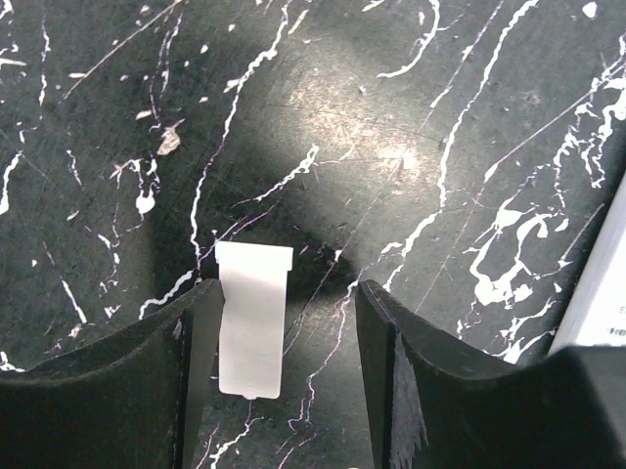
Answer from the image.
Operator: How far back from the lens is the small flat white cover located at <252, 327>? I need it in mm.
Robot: 156 mm
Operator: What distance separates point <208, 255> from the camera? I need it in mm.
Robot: 149 mm
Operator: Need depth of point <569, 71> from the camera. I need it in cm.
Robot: 14.8 cm
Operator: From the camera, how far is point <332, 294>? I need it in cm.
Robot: 16.0 cm
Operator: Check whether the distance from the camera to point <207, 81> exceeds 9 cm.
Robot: yes
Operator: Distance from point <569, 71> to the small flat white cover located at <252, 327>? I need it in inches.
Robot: 5.7 in
